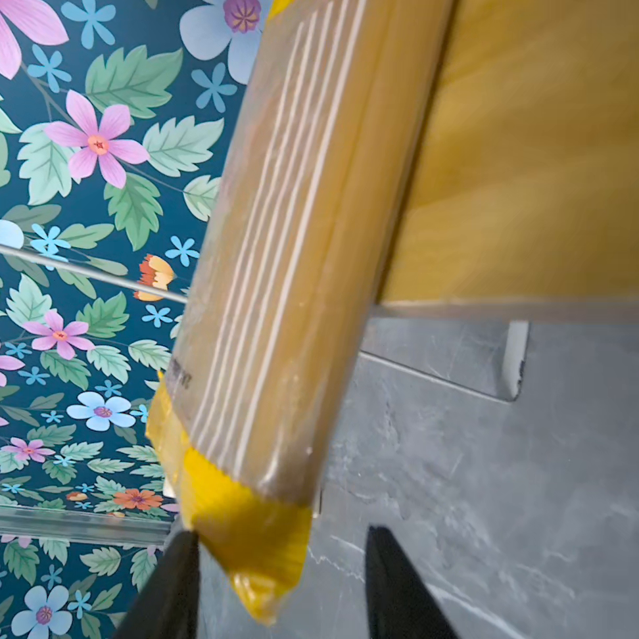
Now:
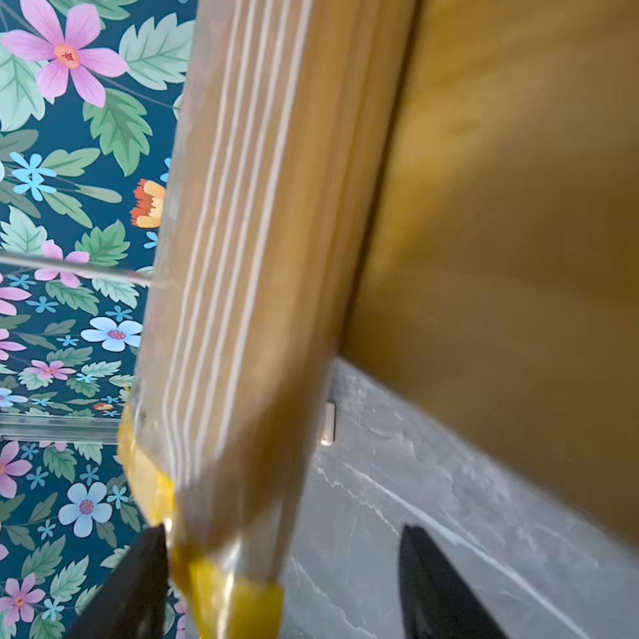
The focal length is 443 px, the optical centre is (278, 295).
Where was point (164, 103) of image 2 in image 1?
[175, 188]
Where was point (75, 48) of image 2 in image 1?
[106, 138]
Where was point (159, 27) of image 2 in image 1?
[179, 126]
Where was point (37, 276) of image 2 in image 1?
[34, 345]
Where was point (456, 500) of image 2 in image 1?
[440, 554]
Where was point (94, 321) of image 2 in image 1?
[83, 396]
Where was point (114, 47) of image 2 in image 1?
[139, 139]
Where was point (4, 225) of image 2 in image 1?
[12, 292]
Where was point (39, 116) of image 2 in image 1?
[65, 193]
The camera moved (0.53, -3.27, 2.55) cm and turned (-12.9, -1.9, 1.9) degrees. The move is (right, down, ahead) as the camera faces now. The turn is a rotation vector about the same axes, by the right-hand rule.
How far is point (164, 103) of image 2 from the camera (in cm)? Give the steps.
Match in image 1: (175, 188)
Lens distortion: small, but non-square pixels can throw off triangulation
Estimated depth ≈ 33.4 cm
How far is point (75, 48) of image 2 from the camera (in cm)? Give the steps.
Match in image 1: (106, 138)
Lens distortion: small, but non-square pixels can throw off triangulation
Estimated depth ≈ 29.7 cm
